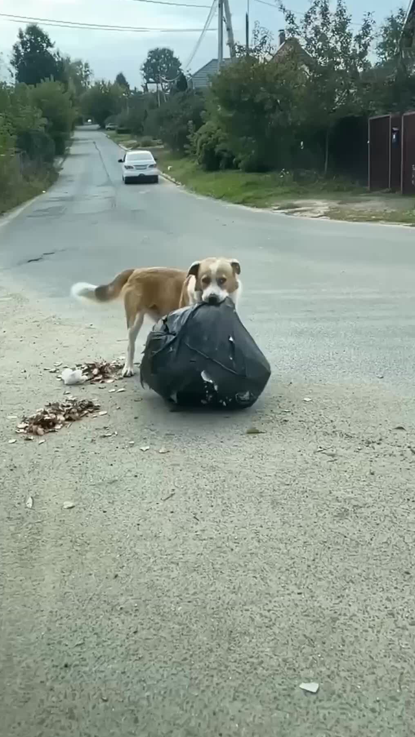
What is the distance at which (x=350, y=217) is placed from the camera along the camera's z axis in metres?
20.3

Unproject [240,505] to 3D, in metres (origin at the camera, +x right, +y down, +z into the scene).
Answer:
(0.17, 0.70, 4.50)

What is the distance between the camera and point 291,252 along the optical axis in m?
14.6

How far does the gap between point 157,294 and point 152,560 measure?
327 centimetres

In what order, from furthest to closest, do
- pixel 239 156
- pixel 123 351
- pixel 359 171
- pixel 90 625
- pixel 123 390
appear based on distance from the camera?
pixel 239 156 → pixel 359 171 → pixel 123 351 → pixel 123 390 → pixel 90 625

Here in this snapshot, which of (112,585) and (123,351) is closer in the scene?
(112,585)

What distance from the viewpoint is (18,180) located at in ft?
111

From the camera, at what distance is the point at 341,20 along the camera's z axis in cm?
2894

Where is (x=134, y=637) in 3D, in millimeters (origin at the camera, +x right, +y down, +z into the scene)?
(-278, 1026, 3394)

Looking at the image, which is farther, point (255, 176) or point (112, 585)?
point (255, 176)

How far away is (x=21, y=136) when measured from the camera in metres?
43.3

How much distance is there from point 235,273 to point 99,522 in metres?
2.74

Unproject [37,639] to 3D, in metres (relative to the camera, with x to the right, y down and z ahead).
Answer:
(-0.65, 1.04, 3.42)

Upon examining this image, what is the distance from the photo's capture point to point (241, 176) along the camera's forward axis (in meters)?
34.5

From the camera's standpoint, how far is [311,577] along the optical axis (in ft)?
12.4

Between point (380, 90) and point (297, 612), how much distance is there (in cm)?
2741

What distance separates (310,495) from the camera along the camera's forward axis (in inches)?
180

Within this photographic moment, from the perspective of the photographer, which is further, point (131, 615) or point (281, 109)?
point (281, 109)

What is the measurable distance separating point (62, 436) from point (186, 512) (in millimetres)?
1566

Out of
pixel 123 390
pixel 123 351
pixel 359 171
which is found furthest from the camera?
pixel 359 171

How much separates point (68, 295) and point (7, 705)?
8660 millimetres

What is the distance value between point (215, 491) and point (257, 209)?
67.1 ft

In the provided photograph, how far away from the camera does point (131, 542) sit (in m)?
4.18
